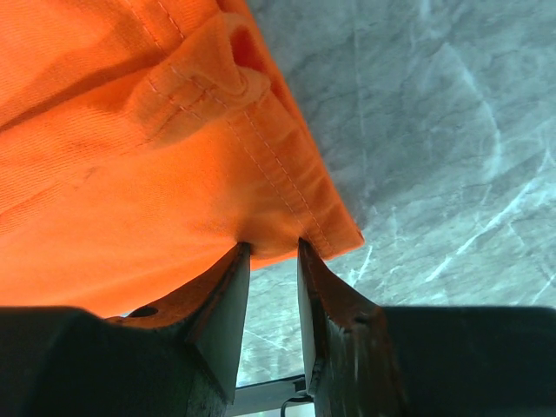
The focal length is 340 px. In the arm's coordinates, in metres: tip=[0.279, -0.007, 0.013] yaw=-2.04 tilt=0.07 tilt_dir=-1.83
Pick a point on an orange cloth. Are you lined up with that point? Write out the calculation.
Orange cloth: pixel (95, 158)
Going straight down, the gripper lands at: (272, 249)
Gap right in the picture ≈ -0.038 m
Gap up in the picture ≈ 0.074 m
Picture right, in the arm's axes = (cos(yaw), sin(yaw)) = (cos(-2.04), sin(-2.04)) = (-0.452, -0.892)
Picture up, in the arm's axes = (-sin(yaw), cos(yaw)) = (0.892, -0.452)
Move = gap right × picture right + gap up × picture up = -0.038 × (-0.452, -0.892) + 0.074 × (0.892, -0.452) = (0.083, 0.000) m
New position = tip + move = (0.279, -0.007) + (0.083, 0.000) = (0.362, -0.007) m
Length of the move = √(0.083² + 0.000²) = 0.083 m
Lined up (within 0.02 m)? 0.083 ≥ 0.02, so no
